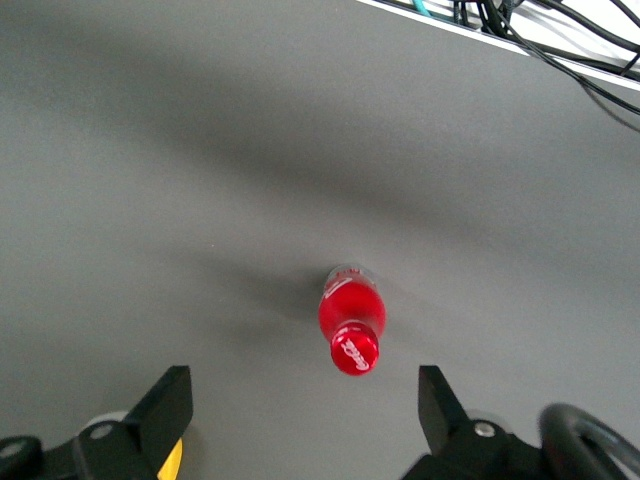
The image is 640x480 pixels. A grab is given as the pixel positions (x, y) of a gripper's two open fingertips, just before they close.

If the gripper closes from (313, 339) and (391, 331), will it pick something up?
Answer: Yes

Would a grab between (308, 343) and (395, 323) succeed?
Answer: Yes

